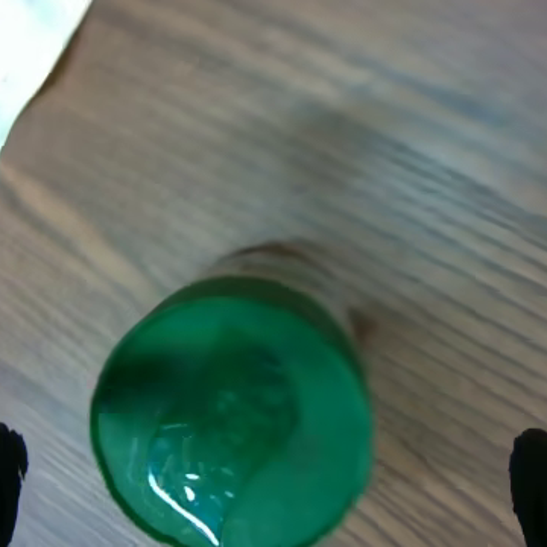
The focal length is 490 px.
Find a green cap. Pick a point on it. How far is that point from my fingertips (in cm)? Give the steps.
Where the fingertips would meet: pixel (276, 452), depth ≈ 9.5 cm
Green cap: pixel (231, 418), depth ≈ 10.6 cm
Ahead = object depth - fingertip depth = 10.6 - 9.5 = 1.1 cm
Right of the fingertips ≈ -1.0 cm
Down from the fingertips ≈ -0.3 cm
Distance = sqrt(ahead^2 + right^2 + down^2) = sqrt(1.1^2 + (-1.0)^2 + (-0.3)^2) = 1.5 cm
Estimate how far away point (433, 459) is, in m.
0.20
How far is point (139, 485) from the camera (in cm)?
11.0
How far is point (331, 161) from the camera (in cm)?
18.2
